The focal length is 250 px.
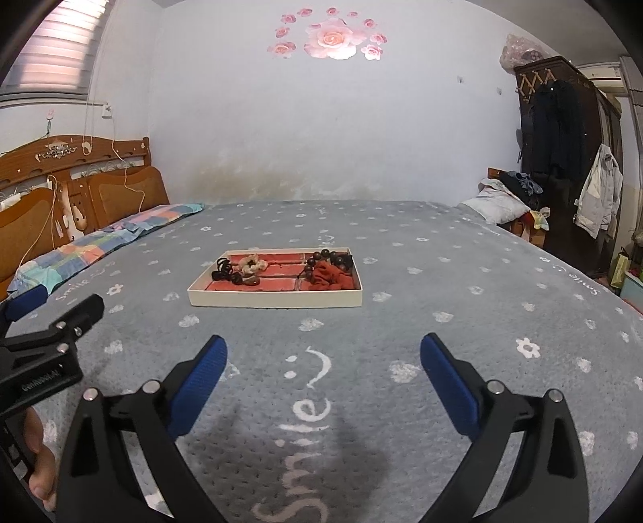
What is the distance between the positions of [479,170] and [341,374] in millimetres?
1960

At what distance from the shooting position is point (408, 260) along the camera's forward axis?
633 millimetres

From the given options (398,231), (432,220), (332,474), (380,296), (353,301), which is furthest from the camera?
(432,220)

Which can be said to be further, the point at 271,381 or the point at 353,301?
the point at 353,301

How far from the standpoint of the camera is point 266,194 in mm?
1664

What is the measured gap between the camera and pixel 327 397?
243 mm

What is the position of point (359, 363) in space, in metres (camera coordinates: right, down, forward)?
(0.047, 0.124, 0.293)

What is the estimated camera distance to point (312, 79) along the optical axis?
1350 mm

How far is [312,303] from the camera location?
16.71 inches

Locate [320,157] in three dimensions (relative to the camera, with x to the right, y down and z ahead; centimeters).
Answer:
(-1.4, -72.5, 156.9)

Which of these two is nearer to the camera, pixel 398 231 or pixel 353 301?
pixel 353 301

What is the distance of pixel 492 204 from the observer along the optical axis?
1.354 metres

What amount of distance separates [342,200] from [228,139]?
925 mm

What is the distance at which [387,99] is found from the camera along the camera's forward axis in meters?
1.398

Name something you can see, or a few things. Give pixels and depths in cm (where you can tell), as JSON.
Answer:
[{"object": "dark wardrobe", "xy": [563, 153]}, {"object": "beige scrunchie", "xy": [252, 264], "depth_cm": 60.2}, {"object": "grey blanket", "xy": [462, 322], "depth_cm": 35.7}, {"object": "dark bead bracelet", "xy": [326, 256]}, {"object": "red scrunchie", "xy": [328, 276], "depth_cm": 45.9}]

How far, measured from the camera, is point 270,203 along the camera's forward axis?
5.157ft

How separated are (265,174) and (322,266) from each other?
1.362 meters

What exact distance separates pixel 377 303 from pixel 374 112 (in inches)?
59.83
